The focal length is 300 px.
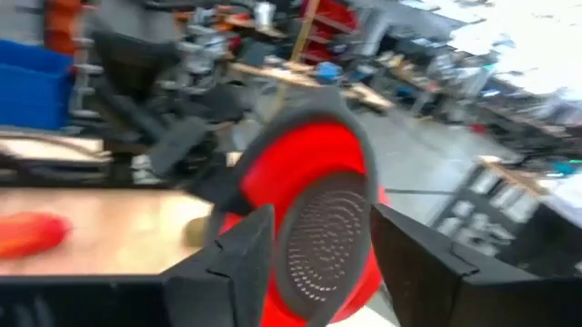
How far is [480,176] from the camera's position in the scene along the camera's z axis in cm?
249.5

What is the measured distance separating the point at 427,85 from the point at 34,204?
19.616 ft

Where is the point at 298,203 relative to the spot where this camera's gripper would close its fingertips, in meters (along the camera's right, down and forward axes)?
(-0.004, 0.017, 0.179)

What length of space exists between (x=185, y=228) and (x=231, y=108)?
1.198ft

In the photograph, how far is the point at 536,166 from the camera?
7.633 feet

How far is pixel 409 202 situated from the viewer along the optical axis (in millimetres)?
3120

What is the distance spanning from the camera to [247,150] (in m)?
0.293

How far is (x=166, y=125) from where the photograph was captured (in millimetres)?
282

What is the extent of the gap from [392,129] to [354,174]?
5.198m

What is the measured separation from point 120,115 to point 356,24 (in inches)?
236.07

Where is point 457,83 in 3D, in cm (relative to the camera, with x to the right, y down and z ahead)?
(295.2, -148.6, 520.2)

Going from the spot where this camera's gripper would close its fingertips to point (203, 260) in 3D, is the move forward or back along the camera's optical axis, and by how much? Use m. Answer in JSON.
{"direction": "back", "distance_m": 0.045}

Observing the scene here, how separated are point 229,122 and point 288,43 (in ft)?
9.781

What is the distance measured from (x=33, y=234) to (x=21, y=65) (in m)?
2.174

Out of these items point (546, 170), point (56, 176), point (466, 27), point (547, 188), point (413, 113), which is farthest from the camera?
point (413, 113)

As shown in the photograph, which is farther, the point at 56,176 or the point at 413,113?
the point at 413,113

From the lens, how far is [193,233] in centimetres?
58.2

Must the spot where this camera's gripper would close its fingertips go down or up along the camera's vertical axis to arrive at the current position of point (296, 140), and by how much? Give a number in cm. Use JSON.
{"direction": "up", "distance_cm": 4.3}

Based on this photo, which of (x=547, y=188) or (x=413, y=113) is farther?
(x=413, y=113)

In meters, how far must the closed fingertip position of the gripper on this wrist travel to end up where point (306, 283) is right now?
0.167

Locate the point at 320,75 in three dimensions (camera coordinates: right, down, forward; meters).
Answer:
(0.272, -0.873, 2.831)

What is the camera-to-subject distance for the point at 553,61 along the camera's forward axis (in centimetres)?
446.4

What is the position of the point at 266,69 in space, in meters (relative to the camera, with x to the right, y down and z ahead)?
(-0.210, -0.801, 2.425)

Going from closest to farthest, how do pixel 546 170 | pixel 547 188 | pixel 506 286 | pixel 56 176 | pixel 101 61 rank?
pixel 506 286, pixel 101 61, pixel 56 176, pixel 547 188, pixel 546 170

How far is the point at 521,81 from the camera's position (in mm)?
4733

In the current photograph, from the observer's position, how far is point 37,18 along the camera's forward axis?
2.054 m

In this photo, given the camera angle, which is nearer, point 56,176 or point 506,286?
point 506,286
